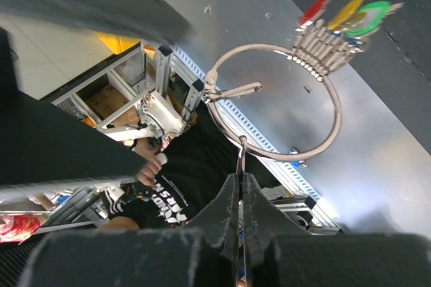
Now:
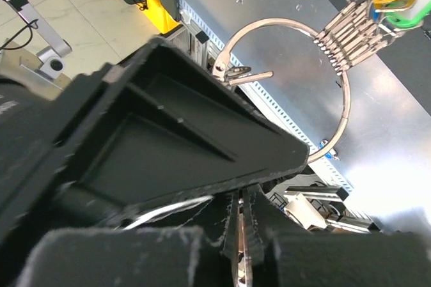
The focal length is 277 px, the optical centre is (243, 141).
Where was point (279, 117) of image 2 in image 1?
[246, 130]
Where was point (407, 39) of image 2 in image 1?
[372, 42]
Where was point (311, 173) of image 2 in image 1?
[277, 185]
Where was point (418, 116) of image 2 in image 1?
[381, 115]
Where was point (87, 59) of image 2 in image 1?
[29, 78]
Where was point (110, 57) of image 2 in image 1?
[55, 76]
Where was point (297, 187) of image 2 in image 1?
hidden
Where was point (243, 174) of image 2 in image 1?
moved
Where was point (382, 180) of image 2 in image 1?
[349, 183]
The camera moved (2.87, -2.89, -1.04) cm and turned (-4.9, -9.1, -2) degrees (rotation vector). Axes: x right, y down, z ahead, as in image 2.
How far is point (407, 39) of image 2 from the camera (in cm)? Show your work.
Match in image 1: (372, 42)
Lens distortion: small
Corrected for the turn = (372, 42) rotated by (4.9, 9.1, 2) degrees = (441, 9)
Parallax in x = 441 − 407 = 34 px
Pixels from centre = 441 − 243 = 198 px
Depth = (focal length × move right − pixels from centre × move ahead) ÷ parallax = (277 × 2.87 − 198 × (-1.04)) ÷ 34 = (794.99 − (-205.92)) ÷ 34 = 1000.91 ÷ 34 = 29.4 cm
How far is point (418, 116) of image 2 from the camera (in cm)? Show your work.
Match in image 1: (381, 115)
Lens distortion: small
Corrected for the turn = (381, 115) rotated by (4.9, 9.1, 2) degrees = (445, 93)
Parallax in x = 445 − 418 = 27 px
Pixels from centre = 445 − 243 = 202 px
Depth = (focal length × move right − pixels from centre × move ahead) ÷ parallax = (277 × 2.87 − 202 × (-1.04)) ÷ 27 = (794.99 − (-210.08)) ÷ 27 = 1005.07 ÷ 27 = 37.2 cm
